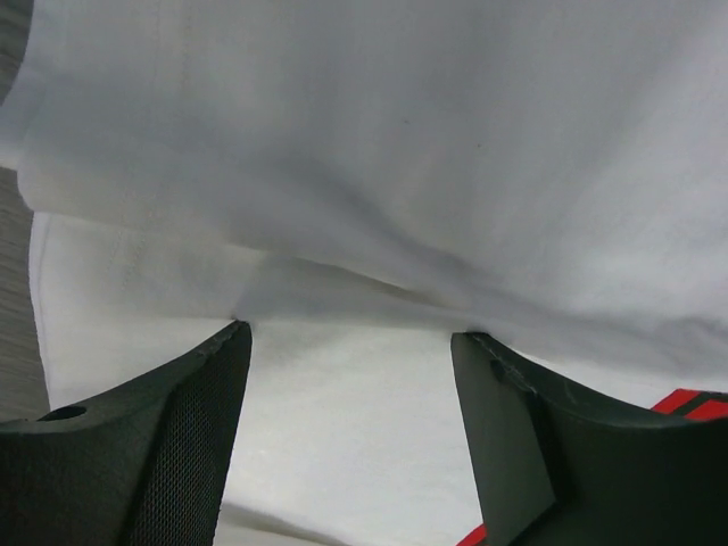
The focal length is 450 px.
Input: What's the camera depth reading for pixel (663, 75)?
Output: The range from the camera to pixel (663, 75) is 10.1 cm.
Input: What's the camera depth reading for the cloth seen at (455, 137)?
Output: The range from the camera to the cloth seen at (455, 137) is 11.2 cm.
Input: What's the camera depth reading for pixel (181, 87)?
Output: The range from the camera to pixel (181, 87) is 10.6 cm.
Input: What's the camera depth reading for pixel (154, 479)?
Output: The range from the camera to pixel (154, 479) is 7.6 cm.
